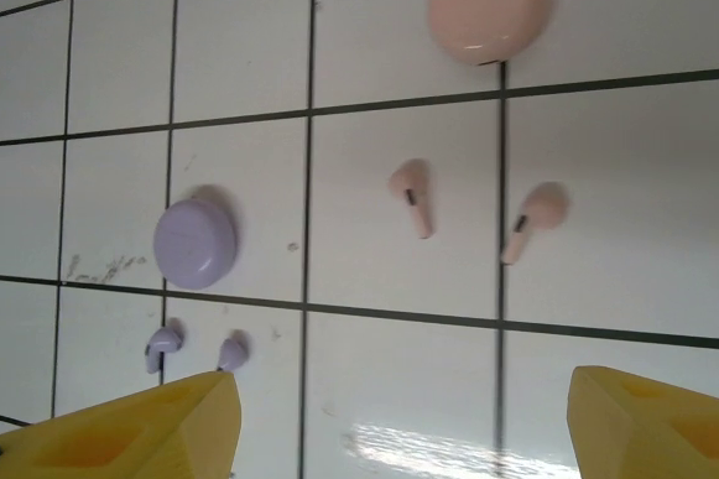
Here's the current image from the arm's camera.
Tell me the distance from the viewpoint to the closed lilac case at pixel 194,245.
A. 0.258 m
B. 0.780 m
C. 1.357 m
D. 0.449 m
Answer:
A
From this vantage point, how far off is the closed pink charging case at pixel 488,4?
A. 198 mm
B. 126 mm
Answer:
A
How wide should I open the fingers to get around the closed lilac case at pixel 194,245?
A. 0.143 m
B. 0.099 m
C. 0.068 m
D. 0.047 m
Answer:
D
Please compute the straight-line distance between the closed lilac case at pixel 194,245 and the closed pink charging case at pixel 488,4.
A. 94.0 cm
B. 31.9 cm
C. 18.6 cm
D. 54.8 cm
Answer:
C
